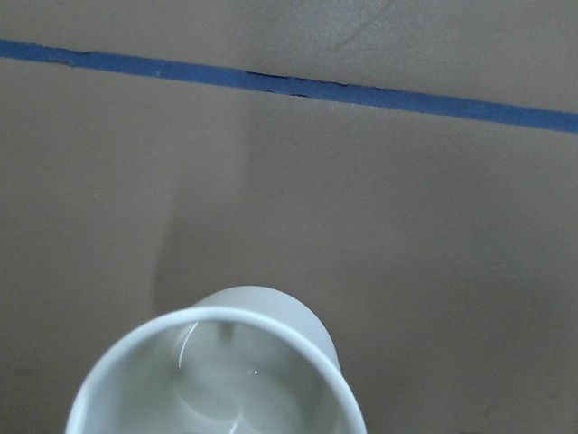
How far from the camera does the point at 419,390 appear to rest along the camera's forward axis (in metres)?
0.210

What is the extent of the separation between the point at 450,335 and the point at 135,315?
0.530 ft

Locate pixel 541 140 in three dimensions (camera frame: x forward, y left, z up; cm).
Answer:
(21.0, -12.7, 3.8)

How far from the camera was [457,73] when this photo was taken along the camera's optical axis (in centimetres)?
21.3

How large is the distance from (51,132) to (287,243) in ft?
0.456

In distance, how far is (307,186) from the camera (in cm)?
21.6

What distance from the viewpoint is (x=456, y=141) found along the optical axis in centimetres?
21.2

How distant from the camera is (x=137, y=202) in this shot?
0.720ft

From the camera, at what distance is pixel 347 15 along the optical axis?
0.217 metres

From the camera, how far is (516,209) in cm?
21.0

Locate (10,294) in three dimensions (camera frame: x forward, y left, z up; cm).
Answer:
(22.2, 14.9, -4.2)

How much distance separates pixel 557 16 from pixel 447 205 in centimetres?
11.2

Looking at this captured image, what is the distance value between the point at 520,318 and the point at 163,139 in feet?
0.669

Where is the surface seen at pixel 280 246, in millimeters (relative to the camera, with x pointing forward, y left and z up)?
(216, 5, -16)

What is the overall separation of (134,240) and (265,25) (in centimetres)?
13.2

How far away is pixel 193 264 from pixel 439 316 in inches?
5.05

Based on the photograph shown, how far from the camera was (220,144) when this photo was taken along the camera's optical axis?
0.218 m

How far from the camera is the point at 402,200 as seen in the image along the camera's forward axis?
21.3 cm
